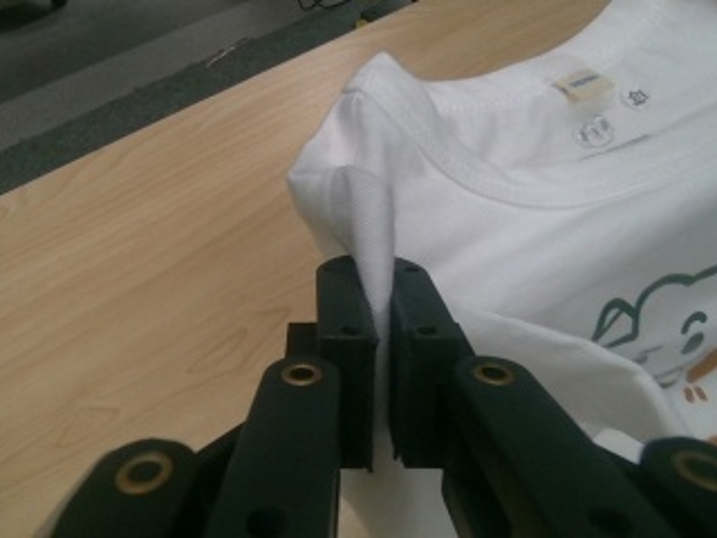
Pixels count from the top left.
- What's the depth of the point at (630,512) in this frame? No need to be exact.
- The depth is 5 cm.
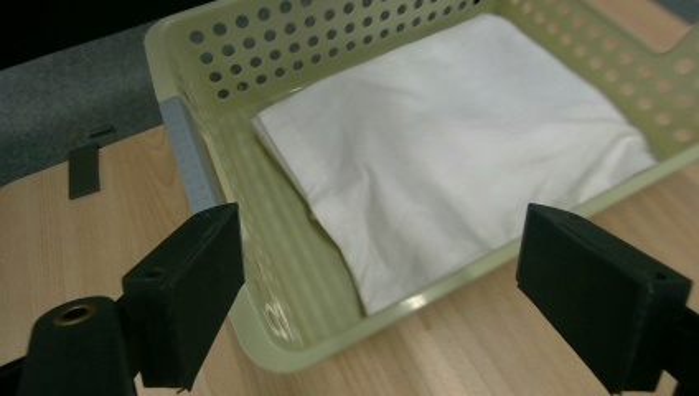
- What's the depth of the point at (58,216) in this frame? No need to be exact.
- The depth is 25 cm.
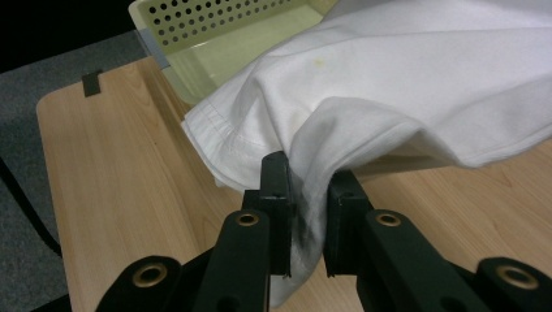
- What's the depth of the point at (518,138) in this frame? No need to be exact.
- The depth is 10 cm.
